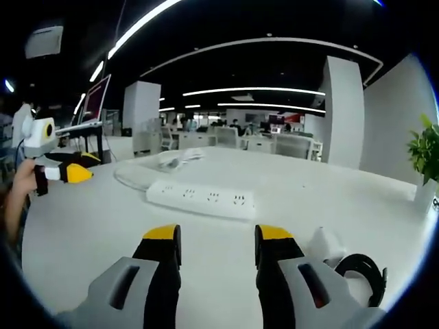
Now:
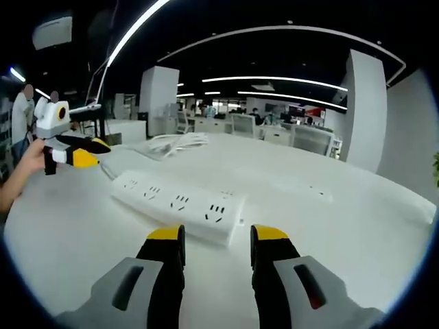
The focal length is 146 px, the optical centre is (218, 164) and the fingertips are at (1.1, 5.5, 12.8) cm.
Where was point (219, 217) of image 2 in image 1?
[242, 202]
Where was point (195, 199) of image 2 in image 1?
[223, 194]
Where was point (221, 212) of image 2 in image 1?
[242, 199]
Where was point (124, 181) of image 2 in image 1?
[159, 190]
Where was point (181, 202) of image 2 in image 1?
[214, 197]
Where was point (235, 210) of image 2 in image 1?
[251, 197]
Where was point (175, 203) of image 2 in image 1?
[210, 198]
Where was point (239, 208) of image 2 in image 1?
[253, 197]
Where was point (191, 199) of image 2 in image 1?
[220, 194]
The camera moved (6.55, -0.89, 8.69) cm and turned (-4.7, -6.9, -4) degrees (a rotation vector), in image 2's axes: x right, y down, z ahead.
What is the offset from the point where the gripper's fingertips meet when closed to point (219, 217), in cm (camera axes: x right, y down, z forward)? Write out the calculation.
Same point in image 1: (242, 202)
Lens distortion: small
With the camera's turn undone = (242, 202) rotated by (4.7, 6.9, 4) degrees = (258, 192)
Shift in x = 258 - 219 = 39 px
Pixels from centre = 258 - 218 = 40 px
Depth = (focal length * move right - pixels from centre * move ahead) / shift = (146 * 6.55 - 40 * 8.69) / 39 = (956.3 - 347.6) / 39 = 608.7 / 39 = 15.6 cm
Right of the camera: about 0.1 cm
Down from the camera: about 5.9 cm
Offset = (right, down, depth) - fingertips = (0.1, 5.9, 15.6) - (1.1, 5.5, 12.8) = (-1.0, 0.4, 2.8) cm
Is that point where the fingertips would close? no
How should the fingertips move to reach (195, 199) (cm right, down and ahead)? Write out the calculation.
Same point in image 1: (223, 194)
Lens distortion: small
With the camera's turn undone = (223, 194) rotated by (4.7, 6.9, 4) degrees = (239, 183)
Shift in x = 239 - 195 = 44 px
Pixels from centre = 239 - 218 = 21 px
Depth = (focal length * move right - pixels from centre * move ahead) / shift = (146 * 6.55 - 21 * 8.69) / 44 = (956.3 - 182.49) / 44 = 773.81 / 44 = 17.6 cm
Right of the camera: about -2.9 cm
Down from the camera: about 4.3 cm
Offset = (right, down, depth) - fingertips = (-2.9, 4.3, 17.6) - (1.1, 5.5, 12.8) = (-4.0, -1.2, 4.8) cm
Is that point where the fingertips would close? no
